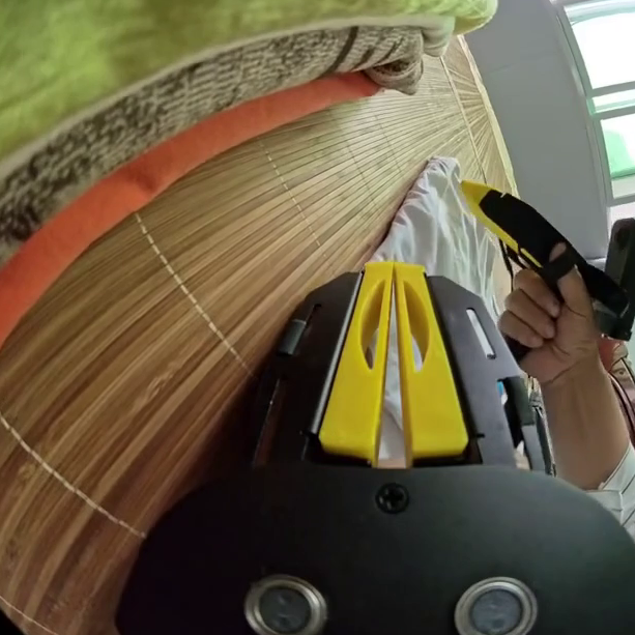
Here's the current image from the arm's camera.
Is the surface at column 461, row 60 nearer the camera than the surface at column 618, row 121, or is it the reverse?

The surface at column 461, row 60.

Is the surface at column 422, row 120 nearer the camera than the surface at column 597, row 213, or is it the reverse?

The surface at column 422, row 120.

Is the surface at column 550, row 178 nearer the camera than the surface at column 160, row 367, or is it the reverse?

The surface at column 160, row 367.

